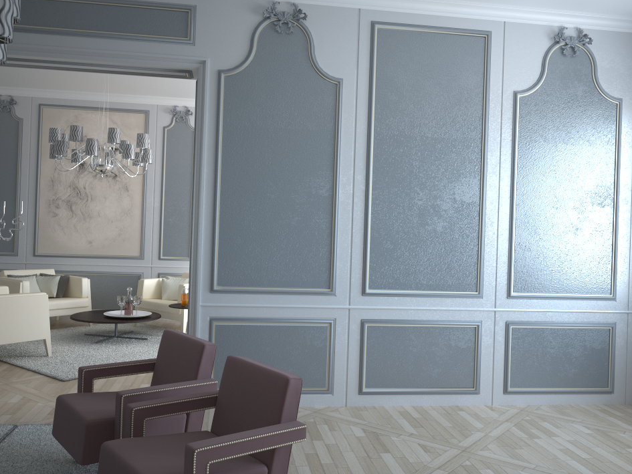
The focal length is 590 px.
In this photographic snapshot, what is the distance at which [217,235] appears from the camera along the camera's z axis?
3.82 m

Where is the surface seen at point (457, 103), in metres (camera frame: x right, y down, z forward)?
(0.97, -0.92, 4.06)

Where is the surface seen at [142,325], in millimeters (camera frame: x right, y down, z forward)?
(-1988, 1016, 6775)

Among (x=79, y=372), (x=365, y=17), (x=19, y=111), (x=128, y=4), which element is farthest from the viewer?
(x=19, y=111)

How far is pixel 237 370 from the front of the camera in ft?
7.89

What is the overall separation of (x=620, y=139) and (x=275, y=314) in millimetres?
2743

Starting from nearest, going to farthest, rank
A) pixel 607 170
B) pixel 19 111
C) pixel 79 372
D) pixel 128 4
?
pixel 79 372 < pixel 128 4 < pixel 607 170 < pixel 19 111

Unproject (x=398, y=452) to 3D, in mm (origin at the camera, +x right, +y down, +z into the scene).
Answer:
(440, 1145, 3167)

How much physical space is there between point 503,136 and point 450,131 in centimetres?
38

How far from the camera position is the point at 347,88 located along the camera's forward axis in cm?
394

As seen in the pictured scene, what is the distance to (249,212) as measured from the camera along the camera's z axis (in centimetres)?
386

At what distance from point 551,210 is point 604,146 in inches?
23.9

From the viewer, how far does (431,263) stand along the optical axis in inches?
159

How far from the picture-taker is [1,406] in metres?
3.70

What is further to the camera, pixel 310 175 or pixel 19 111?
pixel 19 111

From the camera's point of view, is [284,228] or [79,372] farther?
[284,228]

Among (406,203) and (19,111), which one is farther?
(19,111)

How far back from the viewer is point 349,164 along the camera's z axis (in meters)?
3.95

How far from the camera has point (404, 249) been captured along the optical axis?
4.02 m

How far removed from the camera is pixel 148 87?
6742 mm

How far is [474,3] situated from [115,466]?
11.6 feet

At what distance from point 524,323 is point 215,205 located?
7.45 feet

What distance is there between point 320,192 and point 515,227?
1395 mm
